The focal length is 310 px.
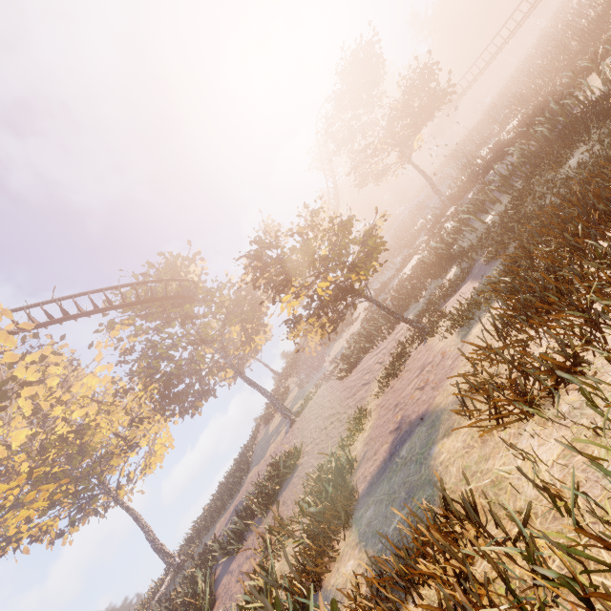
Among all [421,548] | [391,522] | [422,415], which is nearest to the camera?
[421,548]

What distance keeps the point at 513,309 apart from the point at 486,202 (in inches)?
555

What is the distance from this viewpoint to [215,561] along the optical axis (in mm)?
15719

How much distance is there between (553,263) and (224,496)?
1221 inches

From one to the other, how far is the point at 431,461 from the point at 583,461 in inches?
97.7

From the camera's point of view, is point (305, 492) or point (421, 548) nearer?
point (421, 548)

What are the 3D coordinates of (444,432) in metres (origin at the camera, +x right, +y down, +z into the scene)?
(2.13, 1.95, 4.68)

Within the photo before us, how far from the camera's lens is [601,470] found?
179 cm

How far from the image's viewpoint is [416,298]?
51.1 feet

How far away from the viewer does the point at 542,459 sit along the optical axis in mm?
2600

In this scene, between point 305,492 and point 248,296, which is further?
point 248,296

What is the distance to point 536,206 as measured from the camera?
883 cm

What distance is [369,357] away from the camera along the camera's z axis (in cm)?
1645

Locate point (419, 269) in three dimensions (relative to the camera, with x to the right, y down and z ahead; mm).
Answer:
(7539, -2366, 20188)

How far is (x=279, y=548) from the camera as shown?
9.92m

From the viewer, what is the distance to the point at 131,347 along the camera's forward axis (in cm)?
2603

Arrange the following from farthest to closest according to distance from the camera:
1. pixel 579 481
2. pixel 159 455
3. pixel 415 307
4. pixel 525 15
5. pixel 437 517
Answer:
pixel 525 15, pixel 159 455, pixel 415 307, pixel 437 517, pixel 579 481

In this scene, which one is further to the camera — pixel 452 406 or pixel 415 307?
pixel 415 307

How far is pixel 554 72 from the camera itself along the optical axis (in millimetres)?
23219

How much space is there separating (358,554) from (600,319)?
4653mm

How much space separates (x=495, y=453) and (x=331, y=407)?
44.6ft

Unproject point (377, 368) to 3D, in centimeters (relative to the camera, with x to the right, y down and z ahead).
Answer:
(340, 299, 1439)

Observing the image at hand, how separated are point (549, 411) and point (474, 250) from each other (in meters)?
10.3
